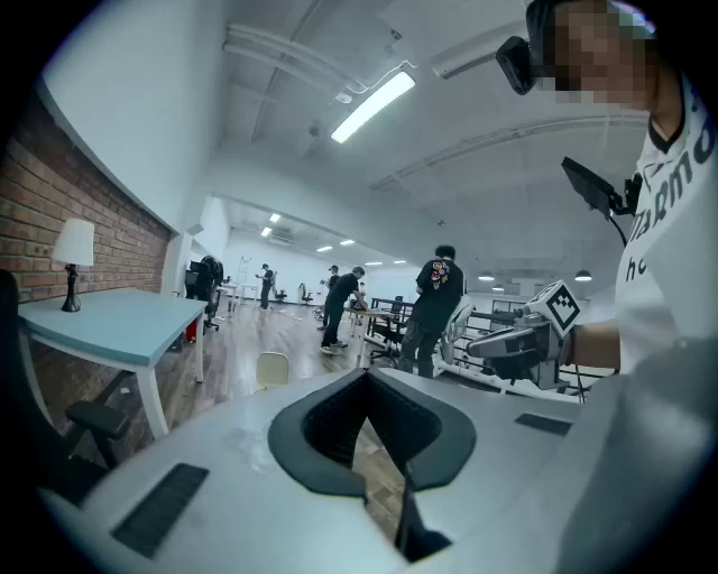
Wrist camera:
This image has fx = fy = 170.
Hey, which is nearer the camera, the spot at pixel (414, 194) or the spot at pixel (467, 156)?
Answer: spot at pixel (467, 156)
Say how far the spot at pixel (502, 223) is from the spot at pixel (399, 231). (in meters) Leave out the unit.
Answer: 2.68
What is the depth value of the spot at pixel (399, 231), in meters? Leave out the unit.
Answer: 4.15
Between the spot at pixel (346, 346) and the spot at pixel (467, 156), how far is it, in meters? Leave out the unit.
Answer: 3.93
